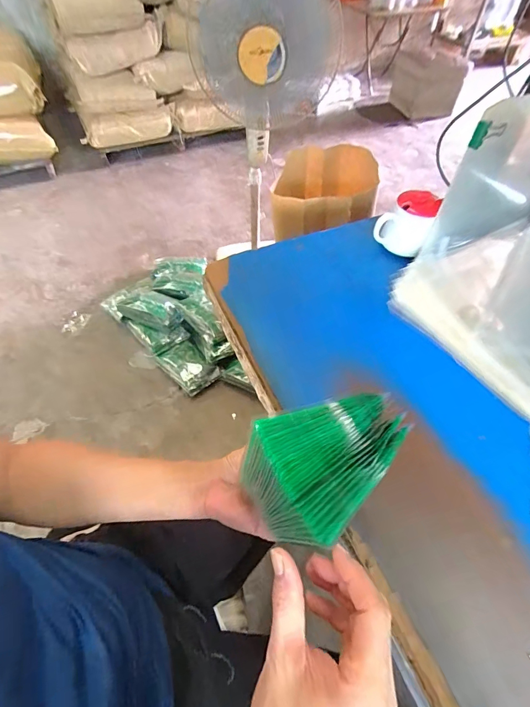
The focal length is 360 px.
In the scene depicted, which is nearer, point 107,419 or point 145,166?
point 107,419

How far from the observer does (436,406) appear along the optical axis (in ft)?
1.834

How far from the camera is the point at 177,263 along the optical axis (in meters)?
1.710

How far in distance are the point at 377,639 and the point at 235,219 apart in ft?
6.078

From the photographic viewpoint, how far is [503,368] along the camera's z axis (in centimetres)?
51.6

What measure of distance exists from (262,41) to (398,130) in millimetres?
1690

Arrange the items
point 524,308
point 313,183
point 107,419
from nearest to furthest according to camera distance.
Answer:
point 524,308 → point 313,183 → point 107,419

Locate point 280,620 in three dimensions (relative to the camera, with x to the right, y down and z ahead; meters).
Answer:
(0.010, 0.173, 0.233)

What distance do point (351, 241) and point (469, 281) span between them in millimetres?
217

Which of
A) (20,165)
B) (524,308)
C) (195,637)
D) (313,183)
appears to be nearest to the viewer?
(195,637)

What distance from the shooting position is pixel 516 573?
39.1 cm

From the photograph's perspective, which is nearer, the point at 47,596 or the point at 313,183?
the point at 47,596

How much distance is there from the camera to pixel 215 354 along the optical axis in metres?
1.370

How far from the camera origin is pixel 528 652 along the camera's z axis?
0.347 metres

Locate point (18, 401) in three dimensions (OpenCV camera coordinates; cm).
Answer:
(-99.1, 19.2, 145.5)

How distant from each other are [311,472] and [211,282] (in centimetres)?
43.5

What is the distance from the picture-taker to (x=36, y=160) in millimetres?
2173

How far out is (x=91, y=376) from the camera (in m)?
1.387

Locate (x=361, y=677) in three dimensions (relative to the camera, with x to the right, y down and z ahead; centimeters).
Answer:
(5.4, 18.0, 20.1)

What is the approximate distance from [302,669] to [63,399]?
1445 mm

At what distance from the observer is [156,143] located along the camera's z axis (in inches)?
88.90

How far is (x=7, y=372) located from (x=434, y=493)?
1.554 metres

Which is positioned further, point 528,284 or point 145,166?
point 145,166
